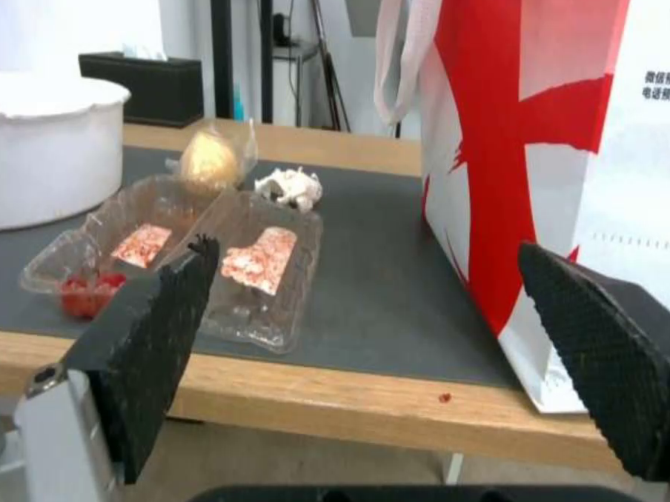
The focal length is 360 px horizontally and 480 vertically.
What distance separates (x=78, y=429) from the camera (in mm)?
65

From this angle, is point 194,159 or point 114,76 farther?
point 114,76

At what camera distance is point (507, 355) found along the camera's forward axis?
271 mm

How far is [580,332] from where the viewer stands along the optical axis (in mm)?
93

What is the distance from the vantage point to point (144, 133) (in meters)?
0.719

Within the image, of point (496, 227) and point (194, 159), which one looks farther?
point (194, 159)

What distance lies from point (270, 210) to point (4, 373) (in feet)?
0.839

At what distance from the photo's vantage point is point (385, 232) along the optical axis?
0.452 m

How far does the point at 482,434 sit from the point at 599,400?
185 millimetres

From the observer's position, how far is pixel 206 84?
1055 millimetres

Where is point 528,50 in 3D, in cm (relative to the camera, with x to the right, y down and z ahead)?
(12.1, -9.4, 22.3)

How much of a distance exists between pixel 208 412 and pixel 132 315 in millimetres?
196

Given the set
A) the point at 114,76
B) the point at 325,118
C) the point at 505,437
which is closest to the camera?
the point at 505,437

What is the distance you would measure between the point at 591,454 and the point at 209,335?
0.971 ft

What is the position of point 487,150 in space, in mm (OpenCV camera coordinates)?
(115, -57, 271)

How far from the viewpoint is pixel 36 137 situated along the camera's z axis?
13.88 inches

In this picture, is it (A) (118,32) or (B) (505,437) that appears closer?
(B) (505,437)

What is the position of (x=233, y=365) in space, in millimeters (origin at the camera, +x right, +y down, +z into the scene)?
(-76, 64, 271)

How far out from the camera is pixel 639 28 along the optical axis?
18.4cm

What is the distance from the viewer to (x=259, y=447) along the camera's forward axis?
115.6 cm

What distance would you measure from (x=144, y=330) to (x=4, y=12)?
1.112 metres

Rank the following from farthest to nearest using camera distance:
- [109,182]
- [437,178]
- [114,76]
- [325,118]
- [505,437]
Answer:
[325,118]
[114,76]
[109,182]
[437,178]
[505,437]

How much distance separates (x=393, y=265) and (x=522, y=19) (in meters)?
0.214
